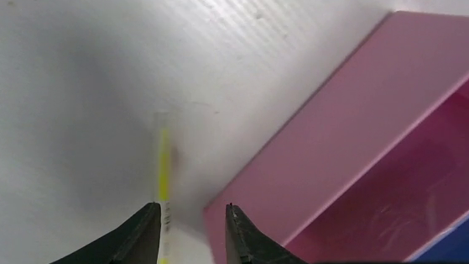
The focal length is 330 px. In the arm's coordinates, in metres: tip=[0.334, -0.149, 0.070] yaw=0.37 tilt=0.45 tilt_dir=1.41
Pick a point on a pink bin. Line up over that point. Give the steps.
Pink bin: pixel (336, 137)
Where the gripper would land: (172, 155)
Error right in the image ≈ 0.076 m
Error up in the image ≈ 0.023 m
Image right, in the arm's axes = (cos(yaw), sin(yaw)) = (cos(0.37), sin(0.37)) = (0.932, 0.362)
Image up, in the arm's axes = (-sin(yaw), cos(yaw)) = (-0.362, 0.932)
Move = error right × image right + error up × image up = 0.076 × (0.932, 0.362) + 0.023 × (-0.362, 0.932) = (0.063, 0.049) m
Goal = tip + move = (0.334, -0.149) + (0.063, 0.049) = (0.397, -0.100) m
Length of the move = √(0.063² + 0.049²) = 0.080 m
Lined up before moving (within 0.02 m)? 0.080 ≥ 0.02, so no
